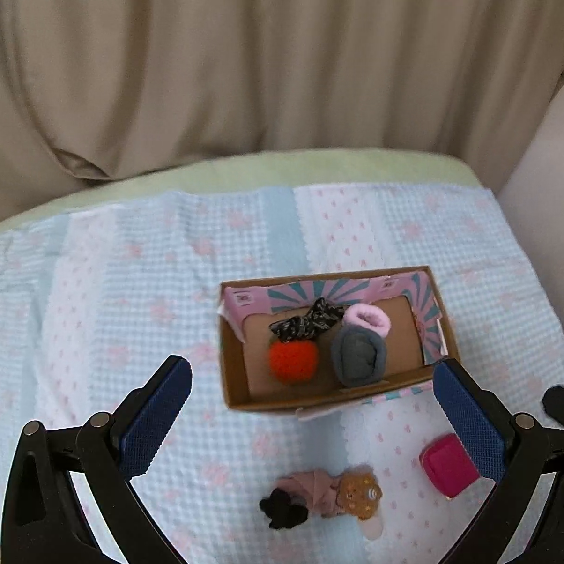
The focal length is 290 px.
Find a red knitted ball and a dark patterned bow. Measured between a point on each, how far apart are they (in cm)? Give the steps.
Red knitted ball: at (293, 360), depth ≈ 39.1 cm
Dark patterned bow: at (308, 321), depth ≈ 42.1 cm
Gap in the image plane ≈ 5.6 cm
Depth gap = 42.1 - 39.1 = 3.0 cm
Distance = √(gap in the image plane² + depth gap²) = √(5.6² + 3.0²) = 6.4 cm
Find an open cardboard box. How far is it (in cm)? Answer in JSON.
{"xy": [238, 365], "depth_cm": 39.1}
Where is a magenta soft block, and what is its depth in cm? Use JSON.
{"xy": [446, 465], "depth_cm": 33.6}
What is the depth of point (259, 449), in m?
0.372
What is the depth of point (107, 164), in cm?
54.2
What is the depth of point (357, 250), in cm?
54.8
